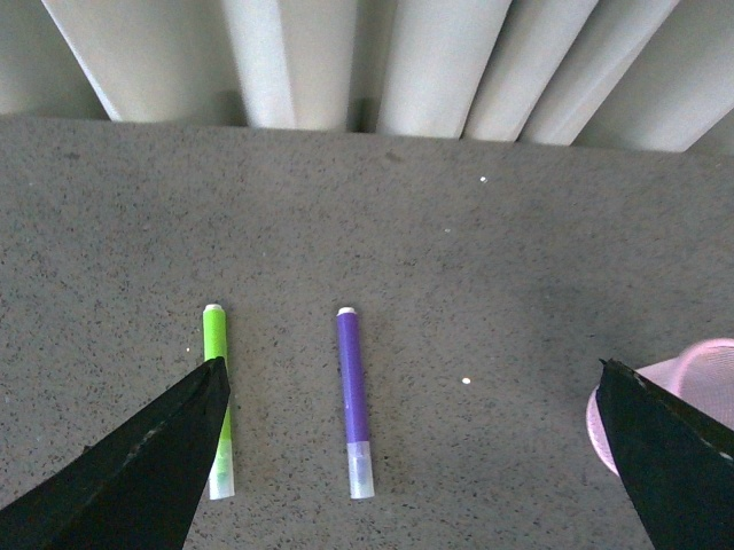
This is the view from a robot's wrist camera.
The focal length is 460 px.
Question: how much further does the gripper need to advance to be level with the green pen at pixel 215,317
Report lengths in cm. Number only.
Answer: 19.8

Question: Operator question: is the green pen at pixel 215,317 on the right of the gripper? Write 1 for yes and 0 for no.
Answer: 0

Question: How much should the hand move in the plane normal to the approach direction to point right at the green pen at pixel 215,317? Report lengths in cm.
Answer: left: 11.9, then down: 12.0

